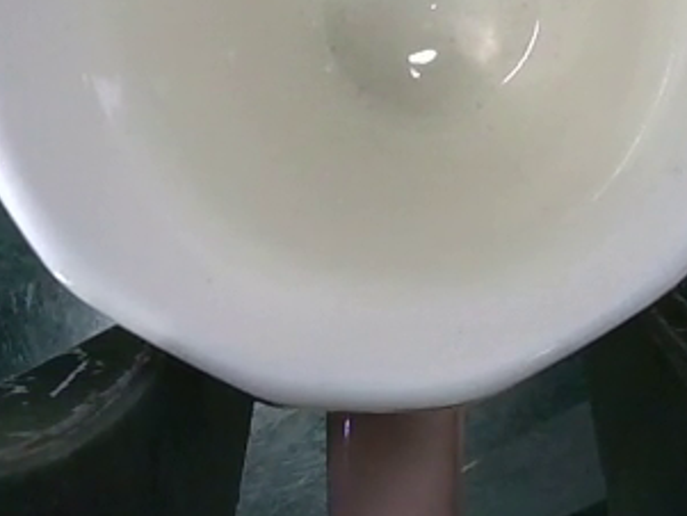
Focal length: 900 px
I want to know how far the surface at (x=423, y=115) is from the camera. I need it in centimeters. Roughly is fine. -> 11
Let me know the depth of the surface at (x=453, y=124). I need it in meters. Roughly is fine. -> 0.11
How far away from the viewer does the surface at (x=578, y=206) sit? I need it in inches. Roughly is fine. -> 4
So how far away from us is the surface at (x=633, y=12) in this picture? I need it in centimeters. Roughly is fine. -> 10
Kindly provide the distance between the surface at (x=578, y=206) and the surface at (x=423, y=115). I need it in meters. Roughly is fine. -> 0.03
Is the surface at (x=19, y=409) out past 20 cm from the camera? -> No
